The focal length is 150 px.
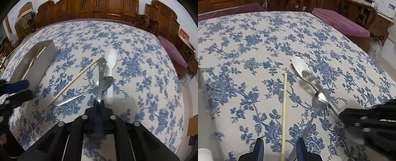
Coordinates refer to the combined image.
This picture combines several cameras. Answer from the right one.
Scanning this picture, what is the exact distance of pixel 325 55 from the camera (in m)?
0.393

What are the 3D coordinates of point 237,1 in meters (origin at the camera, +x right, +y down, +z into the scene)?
(-0.464, -0.677, 1.012)

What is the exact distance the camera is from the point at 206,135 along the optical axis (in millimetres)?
165

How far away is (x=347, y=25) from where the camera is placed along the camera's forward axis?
39.85 inches

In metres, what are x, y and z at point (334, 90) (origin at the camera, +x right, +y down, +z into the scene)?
(0.076, 0.019, 0.292)

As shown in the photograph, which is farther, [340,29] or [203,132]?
[340,29]

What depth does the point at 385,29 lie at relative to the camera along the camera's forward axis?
1414 mm

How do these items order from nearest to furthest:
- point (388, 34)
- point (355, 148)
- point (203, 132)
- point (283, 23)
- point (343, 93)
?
point (203, 132)
point (355, 148)
point (343, 93)
point (283, 23)
point (388, 34)

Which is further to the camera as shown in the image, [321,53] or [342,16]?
[342,16]

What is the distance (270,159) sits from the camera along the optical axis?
16.5cm

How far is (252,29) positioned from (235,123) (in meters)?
0.342

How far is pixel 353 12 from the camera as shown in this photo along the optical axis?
126.3 cm

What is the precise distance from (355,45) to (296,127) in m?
0.425

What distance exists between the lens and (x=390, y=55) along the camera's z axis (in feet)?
4.975

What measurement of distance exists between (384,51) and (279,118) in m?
1.850

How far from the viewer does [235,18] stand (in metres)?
0.516

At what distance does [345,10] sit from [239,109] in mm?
1526
